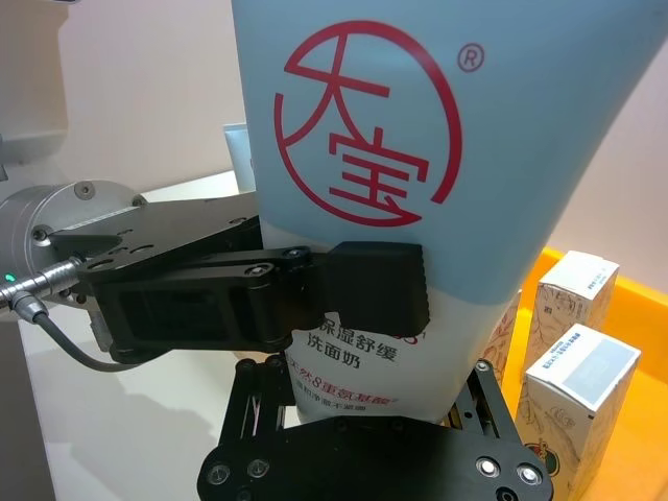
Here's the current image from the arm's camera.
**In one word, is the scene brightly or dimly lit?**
Brightly

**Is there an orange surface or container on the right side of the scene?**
Yes, there is.

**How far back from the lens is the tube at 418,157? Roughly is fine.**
roughly 7 centimeters

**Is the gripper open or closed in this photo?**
The gripper is closed around a tube.

